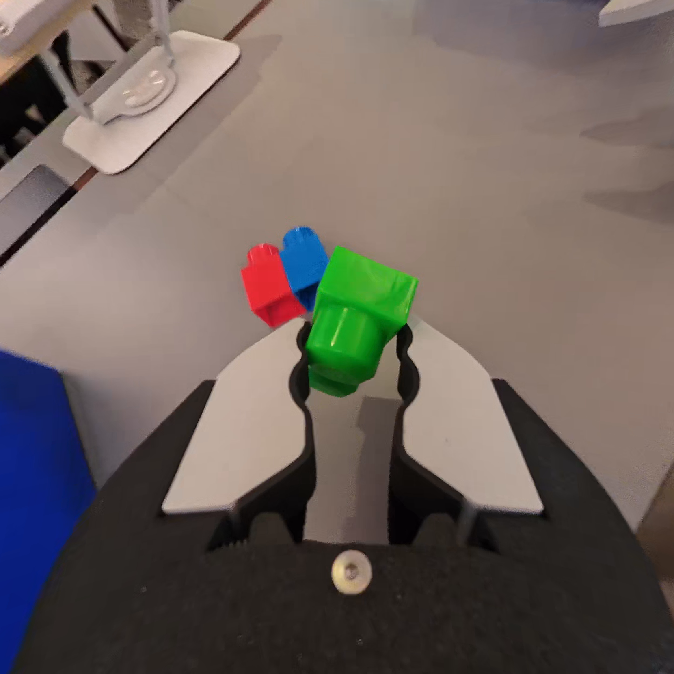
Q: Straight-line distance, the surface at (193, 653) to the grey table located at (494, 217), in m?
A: 0.269 m
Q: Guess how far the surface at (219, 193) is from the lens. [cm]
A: 33.5 cm
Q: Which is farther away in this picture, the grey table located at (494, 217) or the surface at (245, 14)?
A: the surface at (245, 14)
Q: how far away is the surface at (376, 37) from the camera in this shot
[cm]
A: 35.8 cm
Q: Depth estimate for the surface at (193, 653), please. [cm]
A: 4.2 cm
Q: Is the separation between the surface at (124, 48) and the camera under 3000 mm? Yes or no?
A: yes
